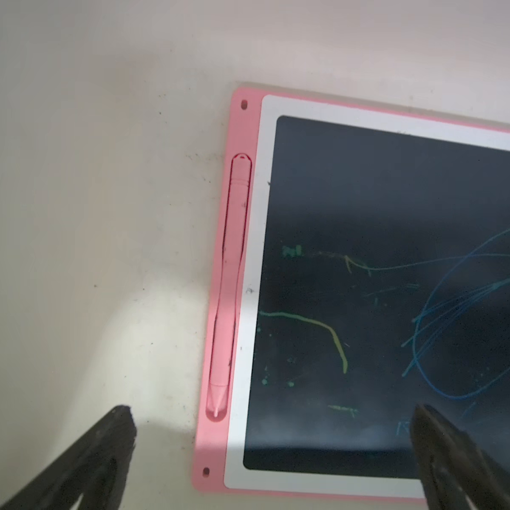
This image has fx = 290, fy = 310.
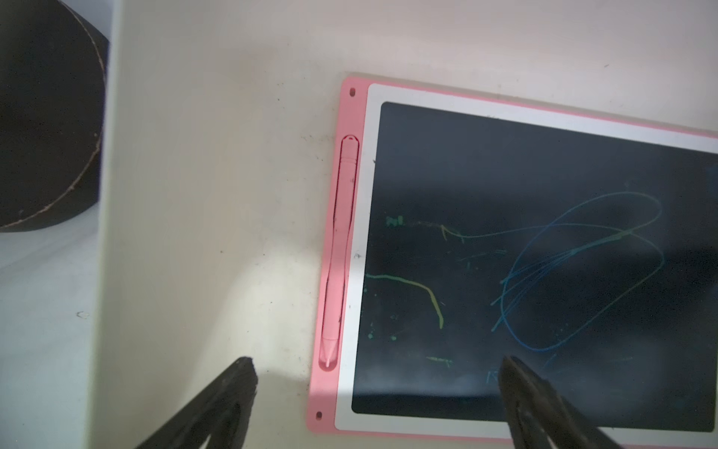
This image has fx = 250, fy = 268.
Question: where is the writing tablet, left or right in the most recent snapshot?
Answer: Right

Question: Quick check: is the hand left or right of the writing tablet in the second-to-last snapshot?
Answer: Left

